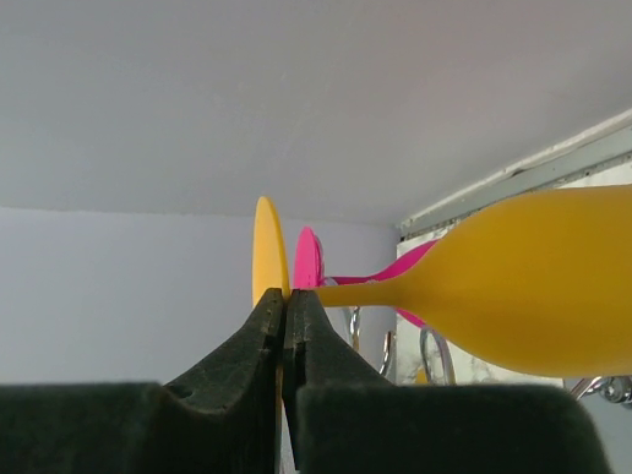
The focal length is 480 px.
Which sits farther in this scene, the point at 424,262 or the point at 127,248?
the point at 127,248

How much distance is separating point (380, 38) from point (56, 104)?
27.0 cm

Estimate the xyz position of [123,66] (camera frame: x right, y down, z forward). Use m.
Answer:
(-0.133, -0.118, 0.331)

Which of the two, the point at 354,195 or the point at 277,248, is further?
the point at 354,195

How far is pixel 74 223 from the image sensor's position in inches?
29.97

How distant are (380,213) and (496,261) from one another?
599 mm

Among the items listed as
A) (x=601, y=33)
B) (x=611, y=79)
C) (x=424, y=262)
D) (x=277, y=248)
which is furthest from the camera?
(x=611, y=79)

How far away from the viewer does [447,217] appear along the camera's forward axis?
647 millimetres

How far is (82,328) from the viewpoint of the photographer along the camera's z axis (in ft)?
2.43

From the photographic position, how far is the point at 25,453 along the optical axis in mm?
31

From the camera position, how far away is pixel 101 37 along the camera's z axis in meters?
0.30

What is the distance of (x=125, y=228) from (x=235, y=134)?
0.41 metres

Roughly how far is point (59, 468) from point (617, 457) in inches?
16.04

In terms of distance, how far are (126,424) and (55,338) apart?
2.667ft

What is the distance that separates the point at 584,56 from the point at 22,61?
0.37m

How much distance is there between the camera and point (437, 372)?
64.4 cm

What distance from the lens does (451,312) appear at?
179mm

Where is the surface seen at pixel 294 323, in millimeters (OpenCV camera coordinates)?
(-5, 20, 112)

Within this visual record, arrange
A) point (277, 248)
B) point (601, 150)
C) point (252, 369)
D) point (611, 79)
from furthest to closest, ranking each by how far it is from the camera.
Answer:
point (601, 150) > point (611, 79) > point (277, 248) > point (252, 369)

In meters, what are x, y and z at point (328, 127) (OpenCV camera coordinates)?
(0.012, -0.098, 0.434)

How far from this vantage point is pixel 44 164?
54.3 cm

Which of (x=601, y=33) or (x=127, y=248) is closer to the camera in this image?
(x=601, y=33)

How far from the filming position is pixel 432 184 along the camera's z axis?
600mm
